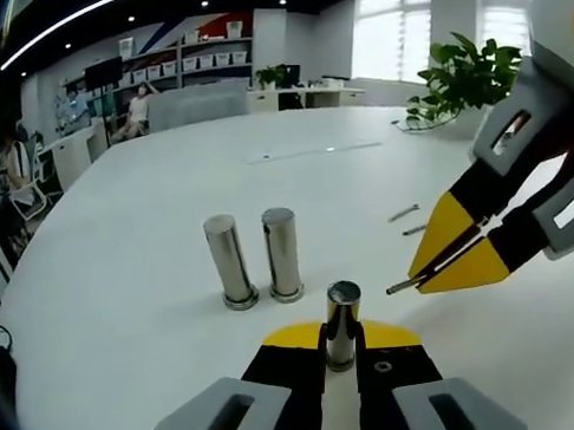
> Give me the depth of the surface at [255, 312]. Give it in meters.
Estimated at 0.164 m.
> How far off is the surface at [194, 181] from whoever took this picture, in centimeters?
Depth: 37.5 cm.
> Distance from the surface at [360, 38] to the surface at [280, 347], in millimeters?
I'd say 4438 mm.
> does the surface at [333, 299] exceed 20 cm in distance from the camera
nope
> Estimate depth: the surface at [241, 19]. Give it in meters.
Somewhere near 3.963 m.
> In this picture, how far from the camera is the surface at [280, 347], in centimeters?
8.2 cm.
